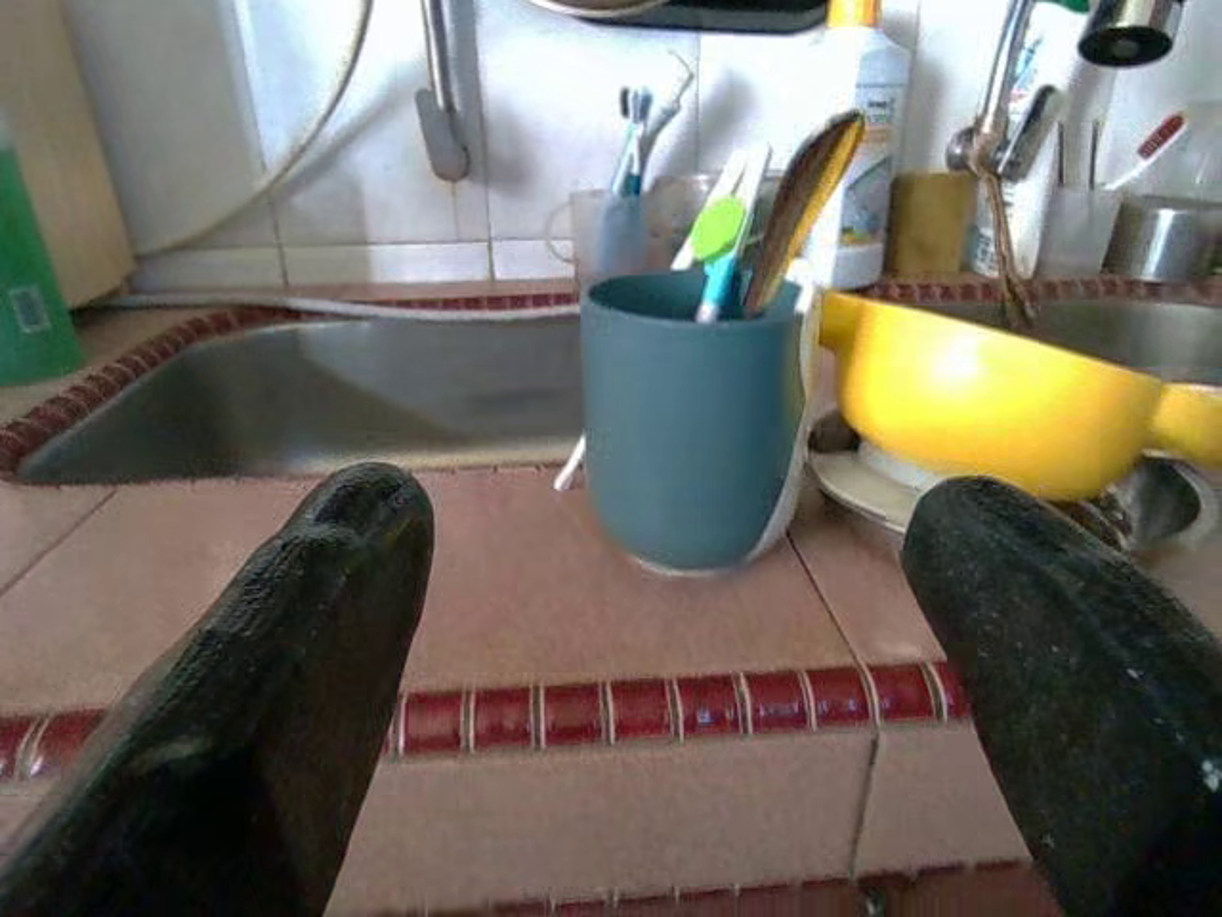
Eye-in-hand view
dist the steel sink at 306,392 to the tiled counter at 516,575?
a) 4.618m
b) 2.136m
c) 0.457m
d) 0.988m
c) 0.457m

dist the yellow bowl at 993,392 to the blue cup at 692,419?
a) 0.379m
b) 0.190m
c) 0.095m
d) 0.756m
c) 0.095m

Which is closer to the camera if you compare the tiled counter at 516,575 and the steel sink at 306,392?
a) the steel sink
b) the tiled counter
b) the tiled counter

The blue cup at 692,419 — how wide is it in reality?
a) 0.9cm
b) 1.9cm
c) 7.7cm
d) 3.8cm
c) 7.7cm

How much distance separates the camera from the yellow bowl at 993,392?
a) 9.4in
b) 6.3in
a) 9.4in

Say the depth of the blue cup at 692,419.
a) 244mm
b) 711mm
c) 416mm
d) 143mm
a) 244mm

